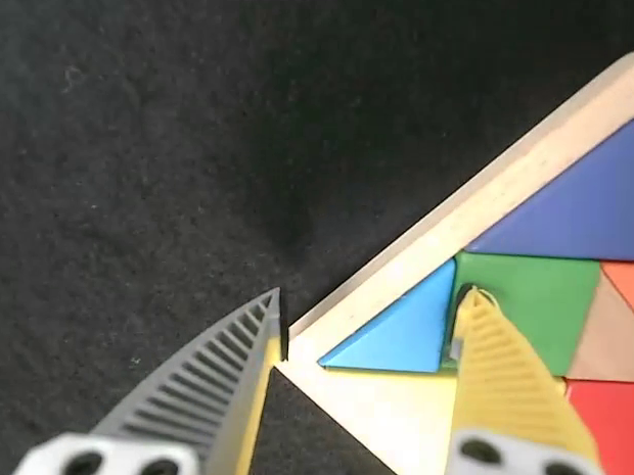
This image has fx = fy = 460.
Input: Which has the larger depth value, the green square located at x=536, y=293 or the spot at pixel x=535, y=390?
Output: The green square located at x=536, y=293.
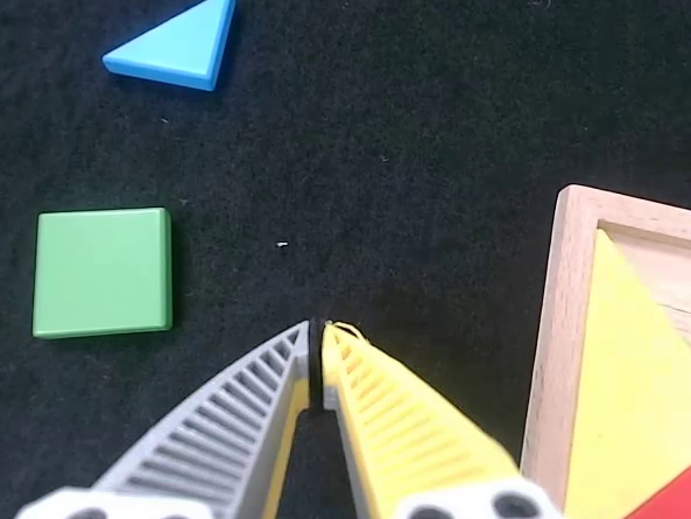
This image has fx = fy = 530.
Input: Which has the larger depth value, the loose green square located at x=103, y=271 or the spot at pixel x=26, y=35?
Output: The spot at pixel x=26, y=35.
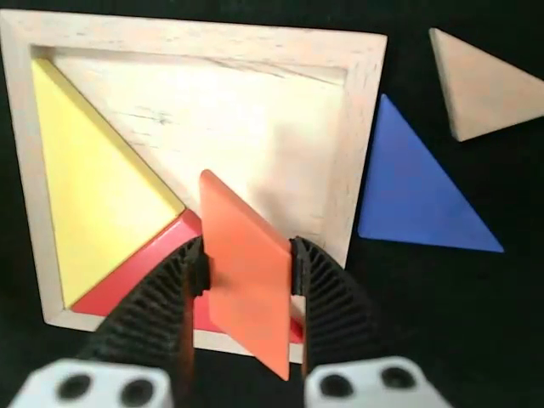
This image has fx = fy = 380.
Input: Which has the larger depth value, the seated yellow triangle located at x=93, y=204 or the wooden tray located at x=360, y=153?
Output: The seated yellow triangle.
